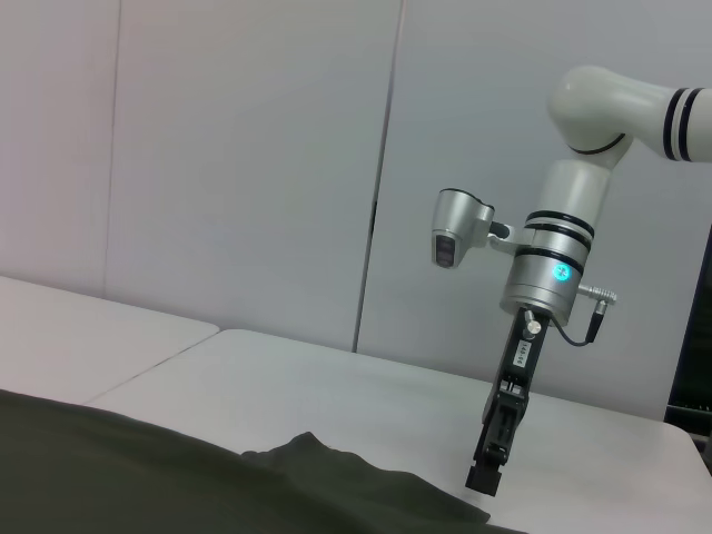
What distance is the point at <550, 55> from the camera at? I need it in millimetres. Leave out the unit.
788

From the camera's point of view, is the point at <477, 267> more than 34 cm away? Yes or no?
Yes.

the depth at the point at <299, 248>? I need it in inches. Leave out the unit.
35.7

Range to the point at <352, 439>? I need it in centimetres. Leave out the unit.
64.1

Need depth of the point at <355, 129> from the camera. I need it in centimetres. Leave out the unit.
86.0

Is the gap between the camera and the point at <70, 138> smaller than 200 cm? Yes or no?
Yes.

